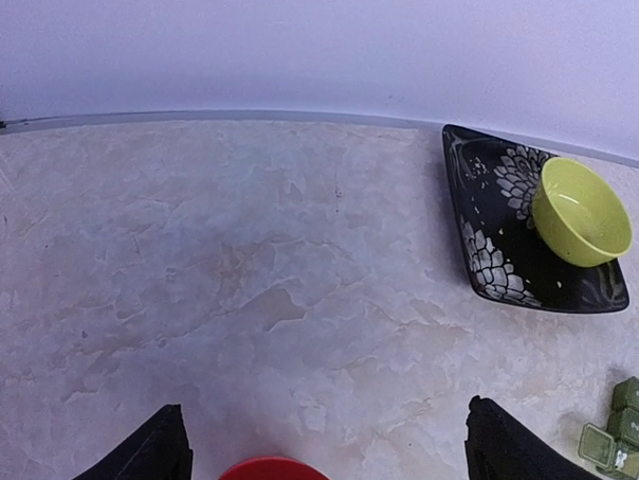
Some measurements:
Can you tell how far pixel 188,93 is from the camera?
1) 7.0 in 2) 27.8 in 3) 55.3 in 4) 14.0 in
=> 4)
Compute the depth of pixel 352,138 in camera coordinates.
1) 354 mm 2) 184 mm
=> 1)
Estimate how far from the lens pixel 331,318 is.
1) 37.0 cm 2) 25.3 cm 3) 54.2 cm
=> 2)
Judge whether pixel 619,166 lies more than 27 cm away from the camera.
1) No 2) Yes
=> 2)
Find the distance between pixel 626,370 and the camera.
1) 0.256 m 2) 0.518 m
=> 1)
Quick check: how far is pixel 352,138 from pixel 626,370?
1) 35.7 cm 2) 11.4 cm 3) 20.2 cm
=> 1)
